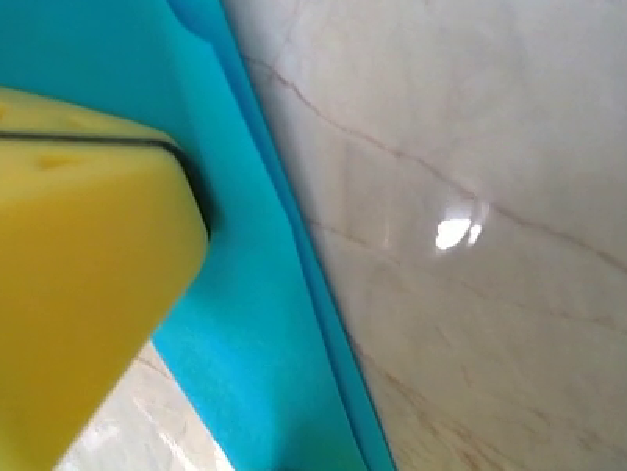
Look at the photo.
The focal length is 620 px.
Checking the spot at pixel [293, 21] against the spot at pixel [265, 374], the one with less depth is the spot at pixel [293, 21].
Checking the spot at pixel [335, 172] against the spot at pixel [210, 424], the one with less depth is the spot at pixel [335, 172].
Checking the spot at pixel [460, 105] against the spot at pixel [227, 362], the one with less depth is the spot at pixel [460, 105].
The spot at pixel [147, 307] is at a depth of seven centimetres.
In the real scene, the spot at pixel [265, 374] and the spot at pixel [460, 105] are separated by five centimetres, point to point.
